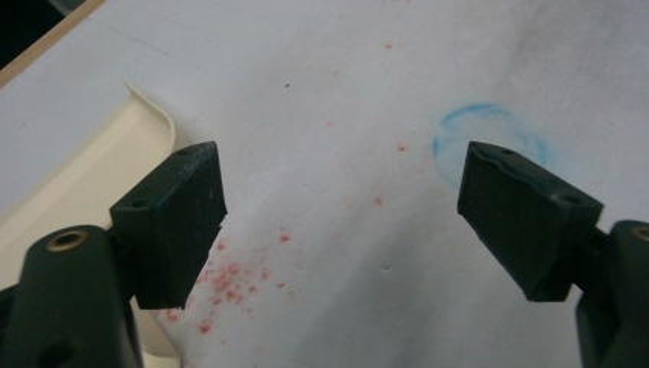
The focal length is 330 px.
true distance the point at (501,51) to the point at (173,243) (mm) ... 175
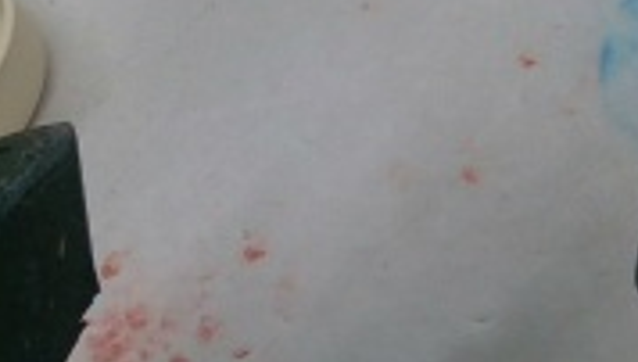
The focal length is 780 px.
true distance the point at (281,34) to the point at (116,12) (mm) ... 50
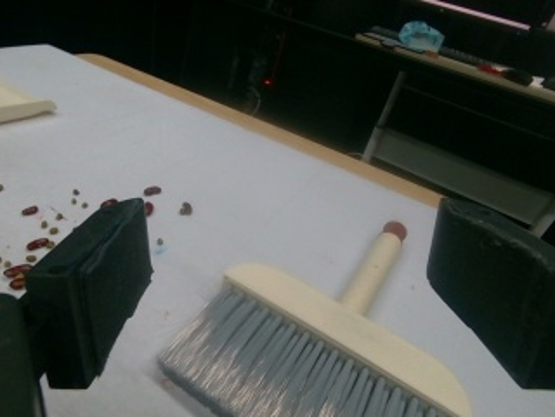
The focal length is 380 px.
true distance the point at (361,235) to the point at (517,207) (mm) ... 1469
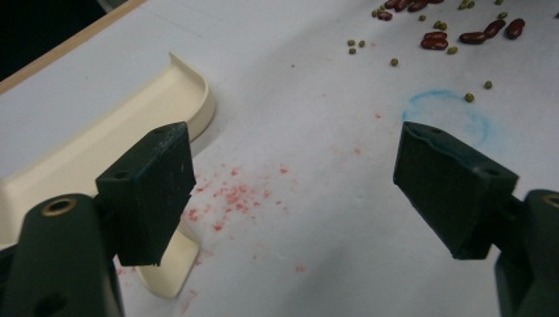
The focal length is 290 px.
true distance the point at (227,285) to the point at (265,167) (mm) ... 71
